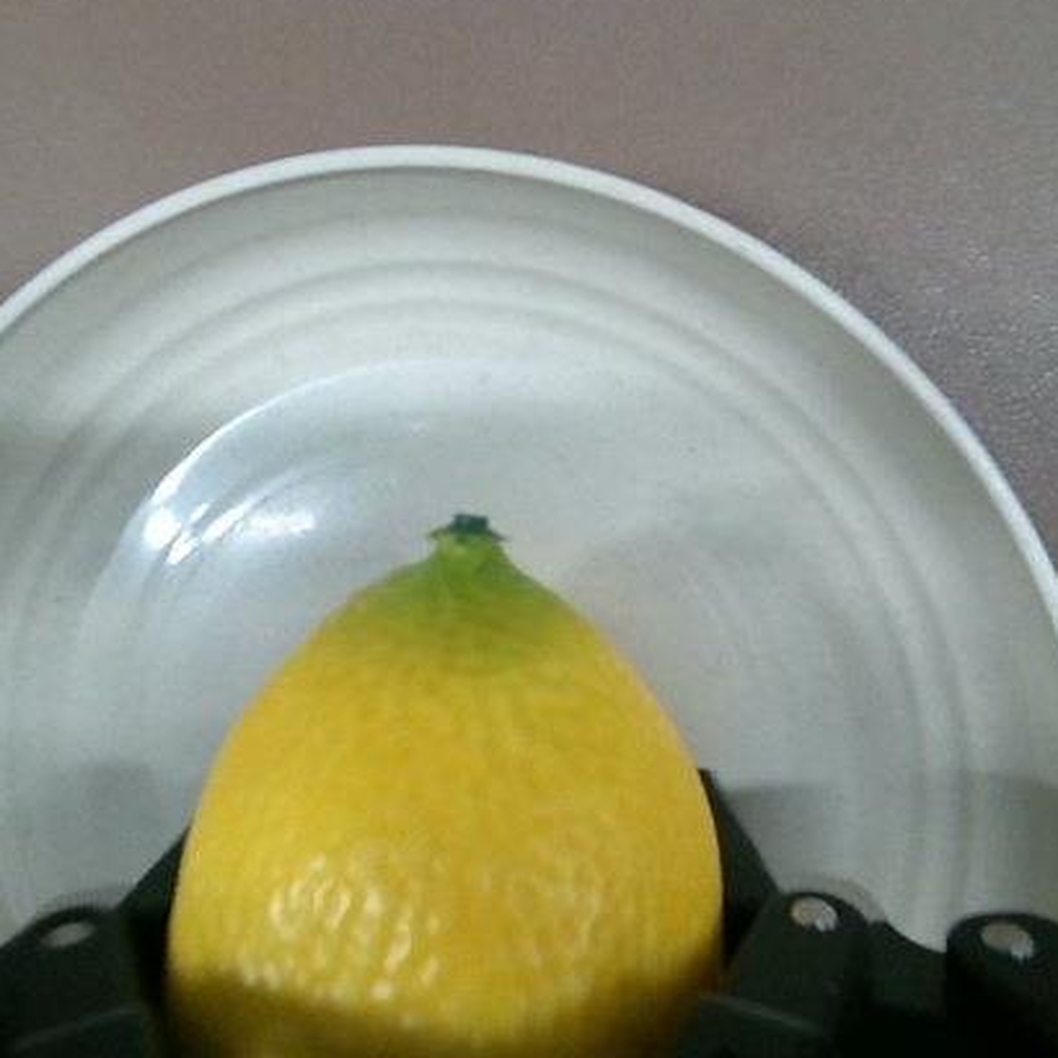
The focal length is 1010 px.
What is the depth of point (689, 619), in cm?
15.5
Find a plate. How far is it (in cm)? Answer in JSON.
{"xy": [226, 412], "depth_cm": 16.1}
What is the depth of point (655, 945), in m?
0.104
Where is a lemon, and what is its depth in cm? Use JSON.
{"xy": [448, 852], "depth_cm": 10.0}
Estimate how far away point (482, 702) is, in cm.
11.2
